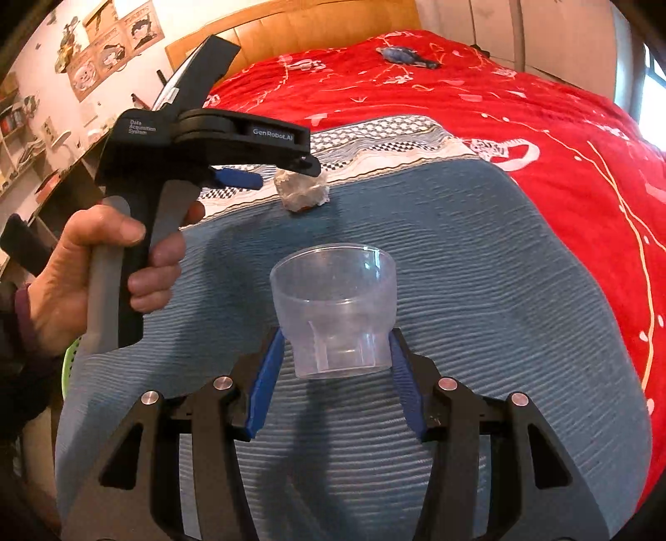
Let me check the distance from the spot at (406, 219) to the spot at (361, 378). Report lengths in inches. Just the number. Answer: 5.4
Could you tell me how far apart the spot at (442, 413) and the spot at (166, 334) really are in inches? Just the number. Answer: 8.8
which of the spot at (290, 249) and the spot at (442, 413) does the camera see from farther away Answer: spot at (290, 249)
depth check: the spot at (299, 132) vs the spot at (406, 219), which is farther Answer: spot at (406, 219)
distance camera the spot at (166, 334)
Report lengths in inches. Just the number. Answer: 7.5
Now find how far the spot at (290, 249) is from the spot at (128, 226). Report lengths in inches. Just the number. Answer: 5.4
